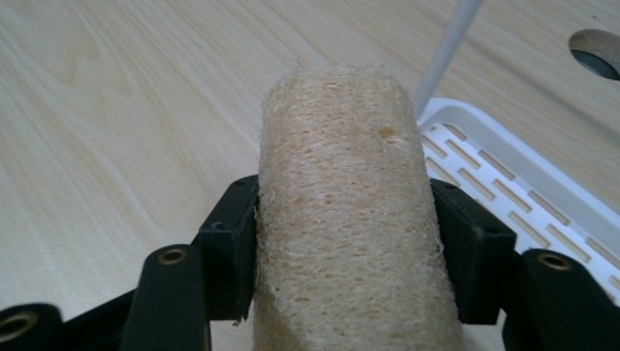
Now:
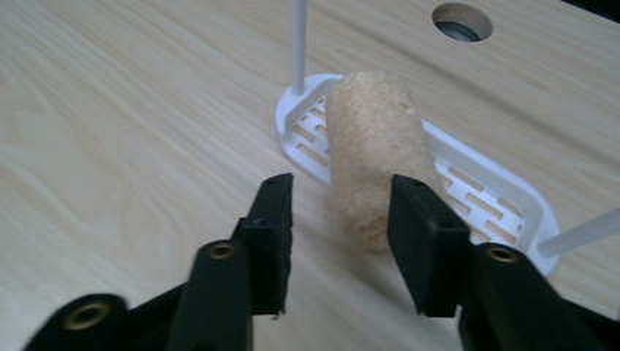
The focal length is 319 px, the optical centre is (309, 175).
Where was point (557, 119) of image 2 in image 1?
out of view
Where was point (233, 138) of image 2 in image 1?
hidden
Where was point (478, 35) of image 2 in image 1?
[618, 73]
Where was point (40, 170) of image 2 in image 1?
[121, 159]
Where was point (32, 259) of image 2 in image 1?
[105, 260]
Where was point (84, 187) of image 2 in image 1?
[164, 187]
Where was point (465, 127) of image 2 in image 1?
[606, 187]
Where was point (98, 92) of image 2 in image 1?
[188, 81]
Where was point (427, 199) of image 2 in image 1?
on the gripper
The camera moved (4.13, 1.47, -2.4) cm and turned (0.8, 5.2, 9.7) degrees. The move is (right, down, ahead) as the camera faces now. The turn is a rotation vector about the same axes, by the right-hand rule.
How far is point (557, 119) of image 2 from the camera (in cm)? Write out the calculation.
Same point in image 1: out of view, so can't triangulate
Depth by eye ≈ 21.7 cm
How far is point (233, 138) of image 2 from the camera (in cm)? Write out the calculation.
Same point in image 1: hidden, so can't triangulate
Depth by eye ≈ 19.7 cm
